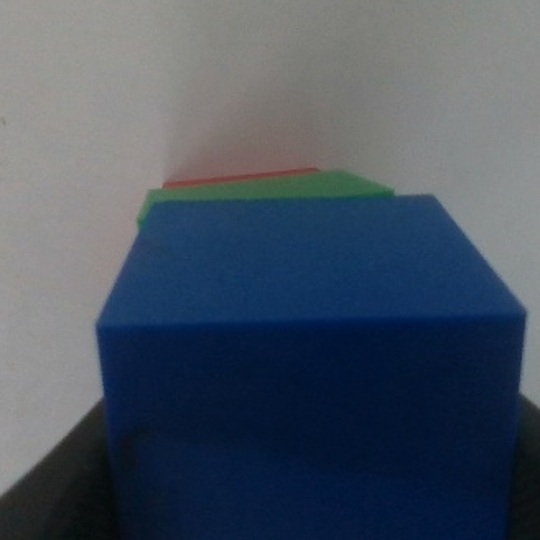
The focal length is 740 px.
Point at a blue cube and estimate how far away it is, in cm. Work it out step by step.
Position in the image: (310, 326)
Edge pixels: (102, 373), (519, 373)
Apparent size = 519 - 102 = 417 px
Real size ≈ 5.6 cm
Distance = focal length × real size / apparent size = 740 × 5.6 / 417 = 9.9 cm
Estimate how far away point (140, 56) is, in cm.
22.7
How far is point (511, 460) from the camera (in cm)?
10.0
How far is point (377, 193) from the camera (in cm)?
23.9
